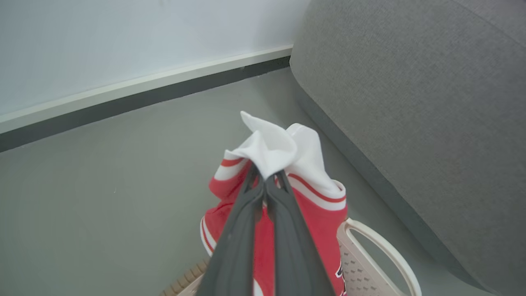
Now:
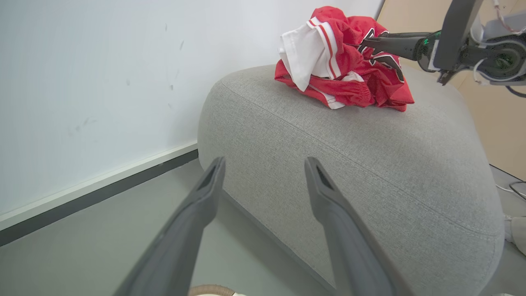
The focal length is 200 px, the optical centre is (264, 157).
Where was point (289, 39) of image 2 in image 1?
out of view
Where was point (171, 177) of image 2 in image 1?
[250, 86]
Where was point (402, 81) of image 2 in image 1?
out of view
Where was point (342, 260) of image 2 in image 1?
on the gripper
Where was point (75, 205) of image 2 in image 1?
[157, 95]
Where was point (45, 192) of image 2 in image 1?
[130, 72]
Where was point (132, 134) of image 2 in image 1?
[222, 19]
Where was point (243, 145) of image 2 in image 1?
[381, 43]
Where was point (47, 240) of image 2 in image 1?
[132, 124]
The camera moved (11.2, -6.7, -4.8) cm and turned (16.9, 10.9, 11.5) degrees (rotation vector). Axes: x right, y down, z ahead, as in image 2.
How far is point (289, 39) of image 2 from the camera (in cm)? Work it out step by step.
Same point in image 1: out of view, so can't triangulate
Depth: about 31.0 cm
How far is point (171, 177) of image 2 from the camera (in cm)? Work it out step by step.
Same point in image 1: (250, 86)
Lens distortion: small
Without the rotation = (250, 86) rotated by (-16.9, -10.9, -11.5) degrees = (205, 154)
Disparity in x = 205 - 171 = 34 px
Pixels from centre = 205 - 264 = -59 px
Depth = (focal length * move right - pixels from centre * move ahead) / disparity = (200 * 11.2 - (-59) * (-4.8)) / 34 = (2240 - 283.2) / 34 = 1956.8 / 34 = 57.6 cm
